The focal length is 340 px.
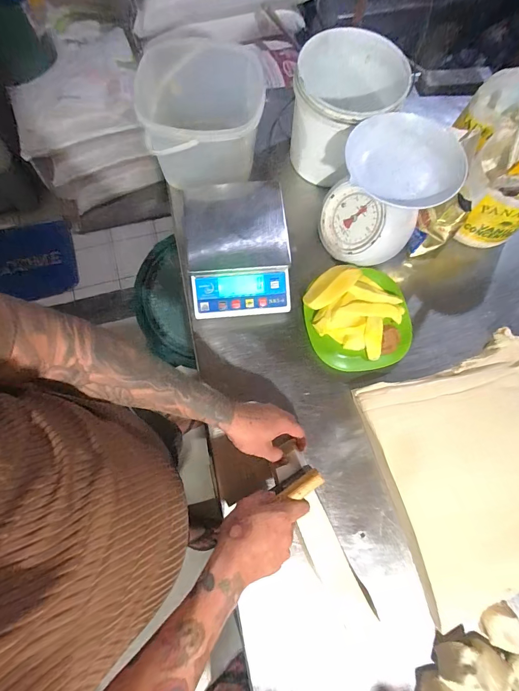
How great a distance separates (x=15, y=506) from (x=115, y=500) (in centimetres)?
8.4

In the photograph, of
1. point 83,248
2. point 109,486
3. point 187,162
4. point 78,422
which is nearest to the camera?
point 109,486

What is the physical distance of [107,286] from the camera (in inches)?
58.86

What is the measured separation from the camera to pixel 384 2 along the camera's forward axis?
4.376 ft

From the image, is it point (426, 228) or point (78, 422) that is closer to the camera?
point (78, 422)

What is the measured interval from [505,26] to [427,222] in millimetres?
1634

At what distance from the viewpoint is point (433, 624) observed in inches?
20.22

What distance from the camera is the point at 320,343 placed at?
624 millimetres

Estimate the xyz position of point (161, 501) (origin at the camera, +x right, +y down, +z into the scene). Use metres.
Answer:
(-0.105, 0.167, 0.363)

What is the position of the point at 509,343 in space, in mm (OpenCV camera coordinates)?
(472, -3, 641)

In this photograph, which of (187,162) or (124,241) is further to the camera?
(124,241)

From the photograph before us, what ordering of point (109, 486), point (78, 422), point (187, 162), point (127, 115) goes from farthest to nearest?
point (127, 115)
point (187, 162)
point (78, 422)
point (109, 486)

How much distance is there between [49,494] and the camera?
26.9cm

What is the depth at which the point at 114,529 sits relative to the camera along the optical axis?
0.295 meters

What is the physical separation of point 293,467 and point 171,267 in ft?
2.246

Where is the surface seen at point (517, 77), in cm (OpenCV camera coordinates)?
(52.3, -54.4, 68.8)

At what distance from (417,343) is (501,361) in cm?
14.9

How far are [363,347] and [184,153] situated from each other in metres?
0.480

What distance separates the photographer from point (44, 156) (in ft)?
4.278

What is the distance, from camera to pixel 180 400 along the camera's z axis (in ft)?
1.410

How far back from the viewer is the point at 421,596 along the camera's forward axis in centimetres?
52.6

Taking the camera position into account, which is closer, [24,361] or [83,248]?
[24,361]

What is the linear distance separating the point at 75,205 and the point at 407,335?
1581mm
